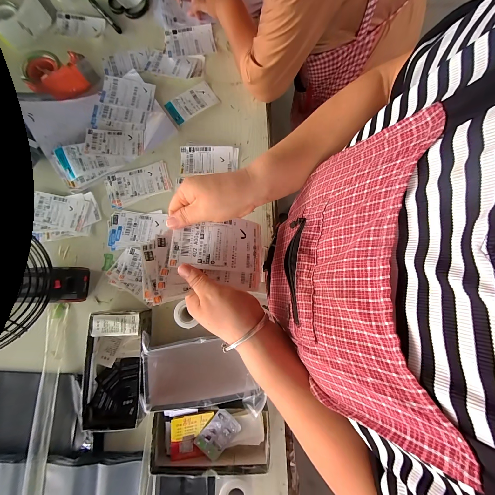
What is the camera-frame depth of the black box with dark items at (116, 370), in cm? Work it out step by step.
Edges: (119, 311), (109, 432)
Actual size parallel to the image plane ≈ 24.4 cm
Size in the image = sqrt((119 - 109)^2 + (432 - 311)^2) = 121 px
Focal length ≈ 220 px
Depth = focal length * actual size / size in the image = 220 * 24.4 / 121 = 44.4 cm
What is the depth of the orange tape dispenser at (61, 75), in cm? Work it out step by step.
Edges: (22, 77), (100, 77)
Actual size parallel to the image plane ≈ 19.8 cm
Size in the image = 100 - 22 = 78 px
Depth = focal length * actual size / size in the image = 220 * 19.8 / 78 = 55.8 cm
